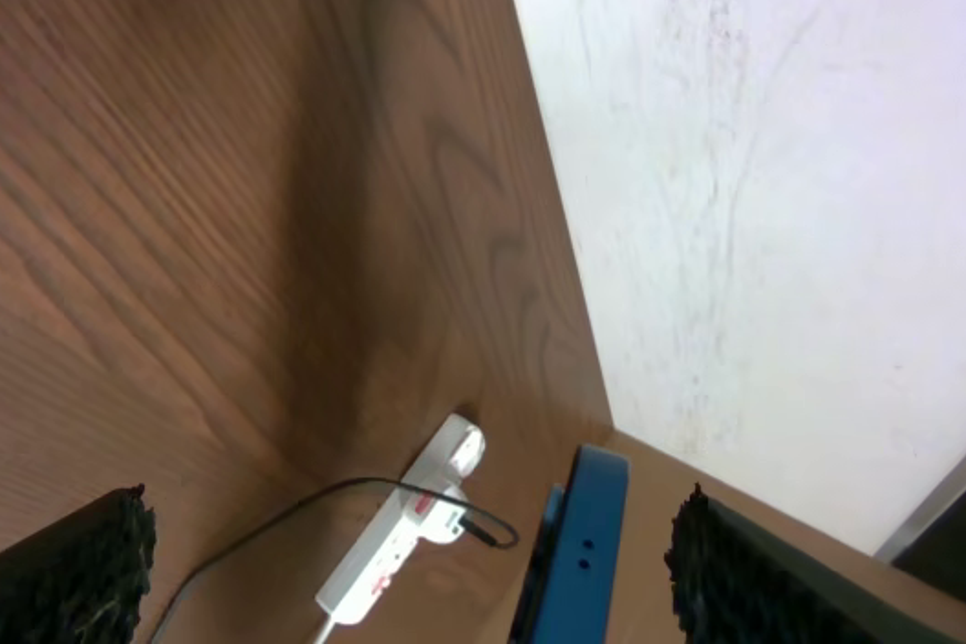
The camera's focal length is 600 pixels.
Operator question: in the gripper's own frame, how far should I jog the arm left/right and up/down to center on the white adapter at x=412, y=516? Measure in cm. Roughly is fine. 1 centimeter to the left, then 30 centimeters down
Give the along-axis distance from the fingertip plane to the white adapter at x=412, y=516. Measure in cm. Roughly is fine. approximately 31 centimeters
